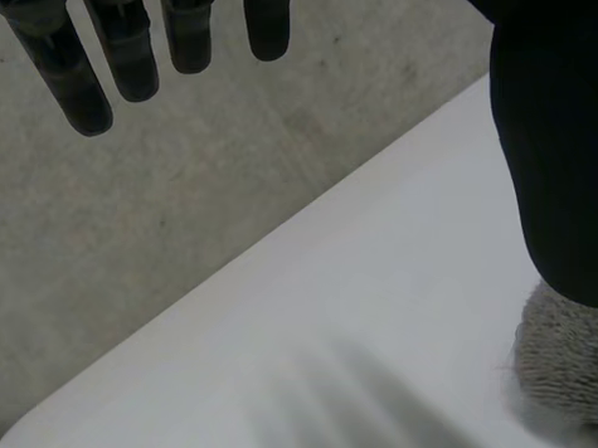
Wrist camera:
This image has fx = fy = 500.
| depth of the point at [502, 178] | 44.2 centimetres |
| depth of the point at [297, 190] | 72.6 centimetres |
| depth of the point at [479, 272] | 34.2 centimetres |
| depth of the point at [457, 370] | 27.5 centimetres |
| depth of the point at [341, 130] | 73.2 centimetres |
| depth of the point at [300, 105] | 70.7 centimetres |
